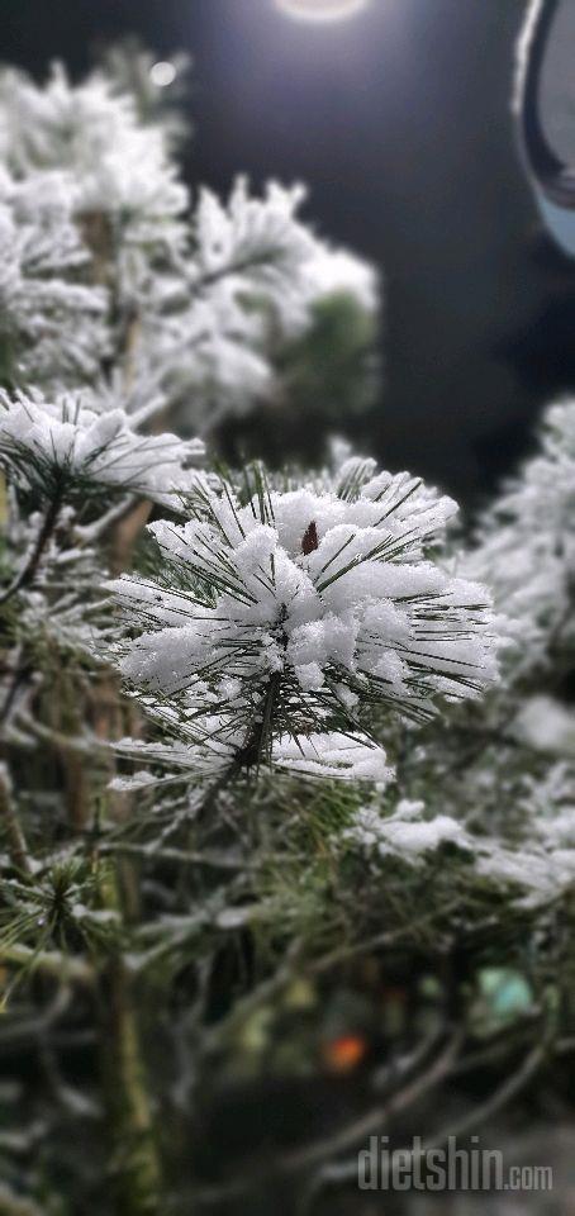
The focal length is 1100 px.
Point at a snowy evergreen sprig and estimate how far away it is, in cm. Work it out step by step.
Position in the image: (302, 616)
Opposite edges: (123, 646), (484, 589)
Apparent size = √((484 - 123)² + (646 - 589)²) = 365 px
Real size ≈ 18.0 cm
Distance from the camera = focal length · real size / apparent size = 1100 · 18.0 / 365 = 54.2 cm
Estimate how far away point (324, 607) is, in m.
0.520
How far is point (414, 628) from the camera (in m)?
0.547
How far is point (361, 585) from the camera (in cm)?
52.0
